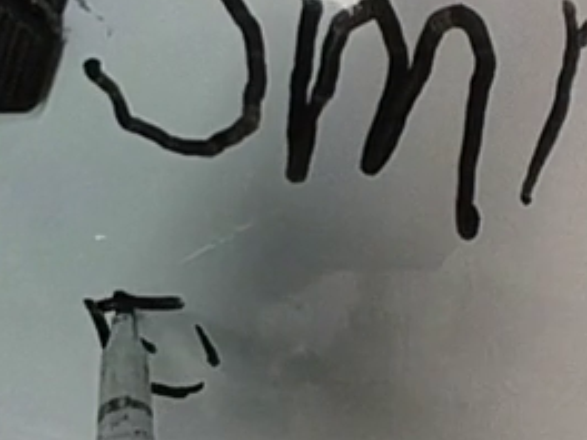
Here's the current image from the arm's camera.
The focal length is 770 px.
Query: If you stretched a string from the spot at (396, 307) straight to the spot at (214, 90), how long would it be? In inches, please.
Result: 2
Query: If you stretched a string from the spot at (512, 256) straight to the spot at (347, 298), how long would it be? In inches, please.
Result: 1
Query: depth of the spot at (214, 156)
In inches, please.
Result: 5
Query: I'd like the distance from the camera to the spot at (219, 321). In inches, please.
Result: 5
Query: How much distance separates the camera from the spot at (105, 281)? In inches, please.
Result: 5
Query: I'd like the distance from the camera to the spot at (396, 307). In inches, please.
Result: 5
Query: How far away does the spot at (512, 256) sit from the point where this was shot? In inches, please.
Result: 5
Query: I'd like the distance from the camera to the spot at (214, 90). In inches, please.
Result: 5
